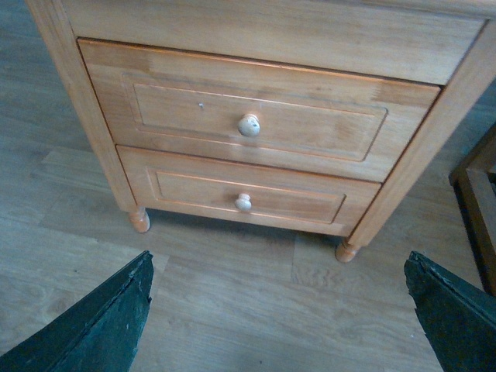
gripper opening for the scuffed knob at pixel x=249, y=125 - 2.4cm.
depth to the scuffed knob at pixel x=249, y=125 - 34.4cm.
